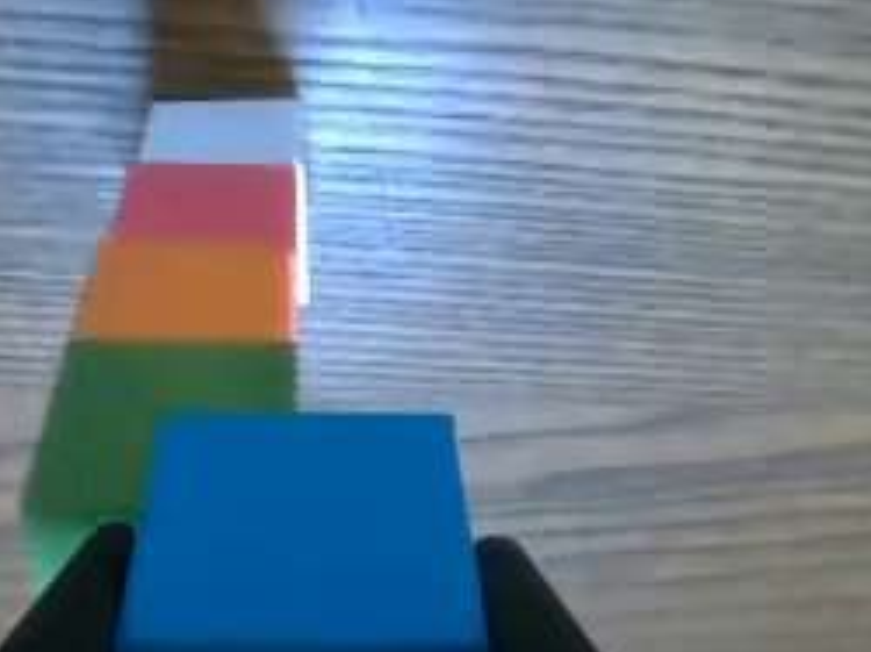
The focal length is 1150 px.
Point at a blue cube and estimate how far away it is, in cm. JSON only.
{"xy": [301, 618], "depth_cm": 7.7}
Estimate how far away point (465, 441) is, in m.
0.233
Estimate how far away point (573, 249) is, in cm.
21.2
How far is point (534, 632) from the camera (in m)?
0.075
